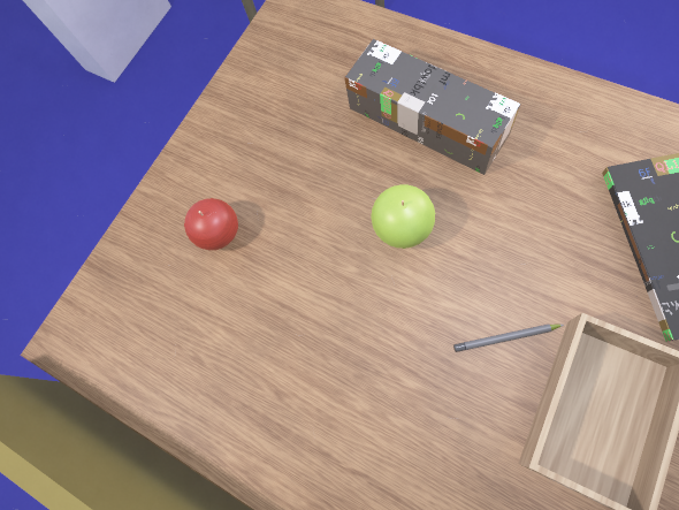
> If I'm looking through this camera, how far away is the box @ x=430, y=105? (in centimeters) Return JSON.
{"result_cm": 61.0}
> What is the Euclidean distance between the pen @ x=505, y=337 and the bin @ x=610, y=416? (in centimeters) Return JSON.
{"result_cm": 13.1}
> Say the depth of the surface at x=643, y=119. (in centimeters) Return JSON.
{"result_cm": 64.5}
